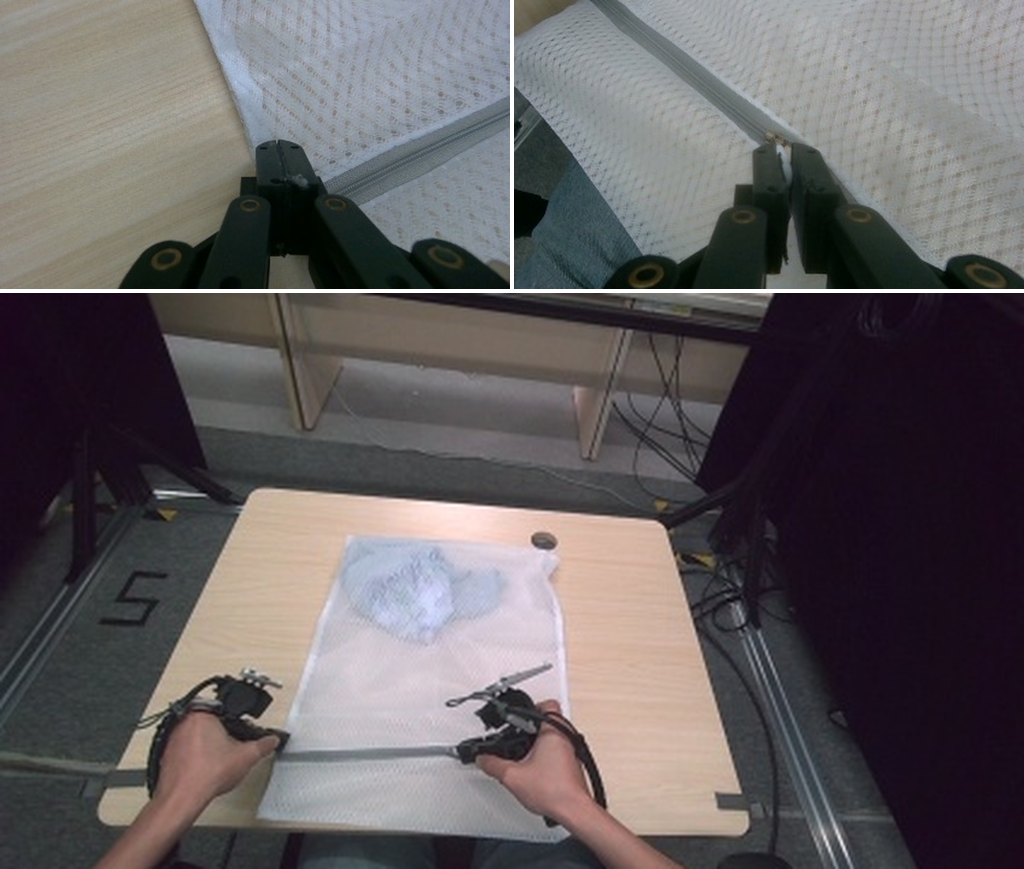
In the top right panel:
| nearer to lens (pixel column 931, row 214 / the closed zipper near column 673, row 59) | pixel column 931, row 214 |
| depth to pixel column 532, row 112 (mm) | 1110 |
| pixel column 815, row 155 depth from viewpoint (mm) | 101 |
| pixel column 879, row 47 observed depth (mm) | 166 |
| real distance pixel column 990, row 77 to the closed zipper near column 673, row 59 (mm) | 182 |
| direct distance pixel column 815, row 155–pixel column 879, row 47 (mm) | 98 |
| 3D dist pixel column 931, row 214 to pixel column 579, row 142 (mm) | 208 |
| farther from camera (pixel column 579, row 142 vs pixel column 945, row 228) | pixel column 579, row 142 |
